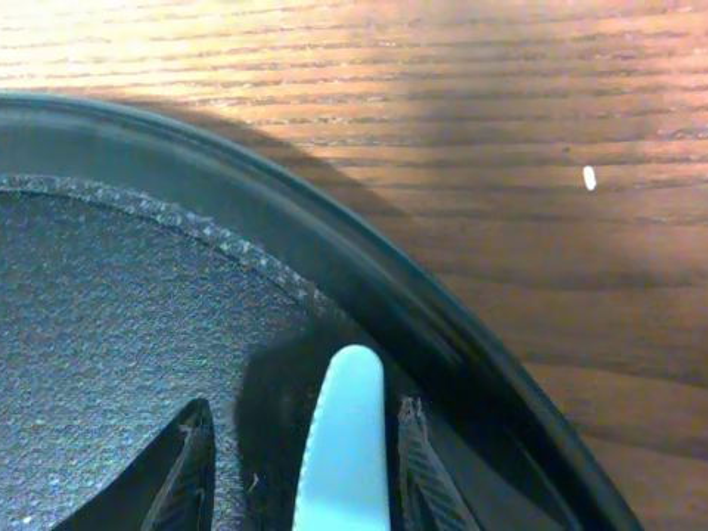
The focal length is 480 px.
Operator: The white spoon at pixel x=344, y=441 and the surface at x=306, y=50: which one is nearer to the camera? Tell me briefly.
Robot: Should be the white spoon at pixel x=344, y=441.
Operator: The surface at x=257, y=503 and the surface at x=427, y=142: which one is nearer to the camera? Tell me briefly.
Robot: Should be the surface at x=257, y=503.
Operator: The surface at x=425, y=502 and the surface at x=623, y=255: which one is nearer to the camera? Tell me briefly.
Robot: Should be the surface at x=425, y=502.
